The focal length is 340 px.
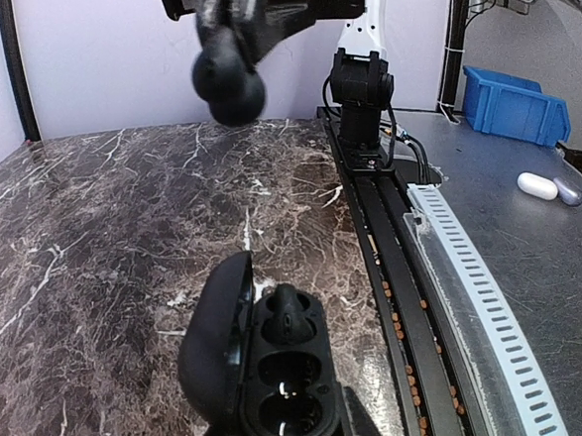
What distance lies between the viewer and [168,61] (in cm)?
63.8

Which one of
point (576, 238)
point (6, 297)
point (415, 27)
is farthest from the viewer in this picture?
point (415, 27)

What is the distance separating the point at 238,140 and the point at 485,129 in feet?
1.61

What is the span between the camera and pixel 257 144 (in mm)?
544

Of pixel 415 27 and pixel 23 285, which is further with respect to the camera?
pixel 415 27

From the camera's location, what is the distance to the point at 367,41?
41.1 centimetres

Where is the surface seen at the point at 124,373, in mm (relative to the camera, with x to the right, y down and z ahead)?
(-124, 116, 215)

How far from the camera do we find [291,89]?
68.2 centimetres

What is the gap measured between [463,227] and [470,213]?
0.120 ft

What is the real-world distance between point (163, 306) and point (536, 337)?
327mm

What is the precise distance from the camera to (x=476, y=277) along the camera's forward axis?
29.2cm

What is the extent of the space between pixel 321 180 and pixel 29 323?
37.8cm

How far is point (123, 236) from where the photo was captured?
349mm

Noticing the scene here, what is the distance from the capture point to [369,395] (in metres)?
0.21

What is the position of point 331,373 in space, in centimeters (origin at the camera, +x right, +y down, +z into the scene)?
(1.1, 3.9, 8.0)

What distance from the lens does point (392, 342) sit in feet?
0.80

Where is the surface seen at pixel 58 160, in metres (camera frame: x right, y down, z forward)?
(-0.437, -0.112, 0.533)

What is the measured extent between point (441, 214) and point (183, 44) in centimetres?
58.5

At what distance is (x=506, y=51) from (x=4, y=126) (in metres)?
1.34

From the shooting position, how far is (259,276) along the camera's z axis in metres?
0.30

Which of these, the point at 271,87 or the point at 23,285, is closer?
the point at 23,285

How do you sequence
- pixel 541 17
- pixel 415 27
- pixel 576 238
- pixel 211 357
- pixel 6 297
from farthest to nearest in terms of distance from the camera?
pixel 541 17 → pixel 415 27 → pixel 576 238 → pixel 6 297 → pixel 211 357

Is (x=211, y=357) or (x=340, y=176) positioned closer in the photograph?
(x=211, y=357)
